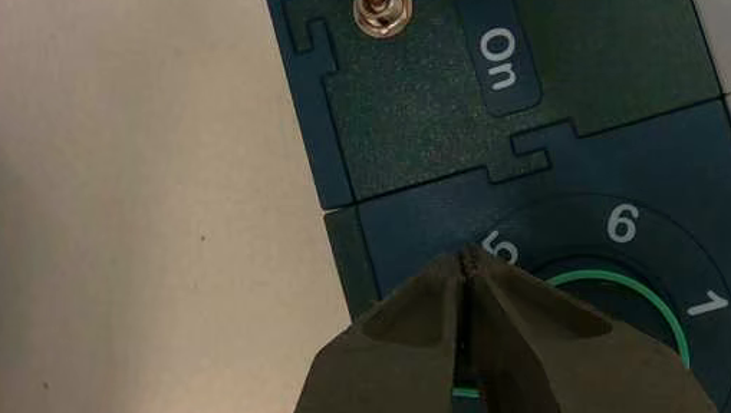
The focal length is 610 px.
Identify whichever of the spot at (254, 273) and the spot at (720, 42) lies farther from the camera.
The spot at (254, 273)
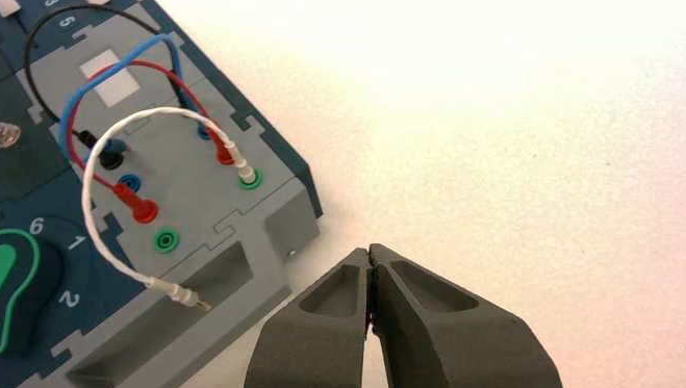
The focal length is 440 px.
Identify whichever of the spot at (22, 215) and the spot at (421, 178) lies farther from the camera.
The spot at (421, 178)
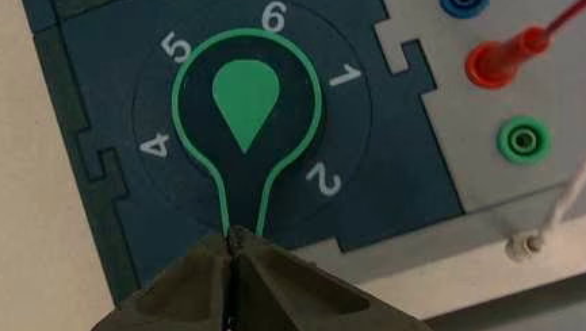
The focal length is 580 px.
Identify whichever of the spot at (451, 274) and the spot at (272, 156) lies farther from the camera.
The spot at (451, 274)
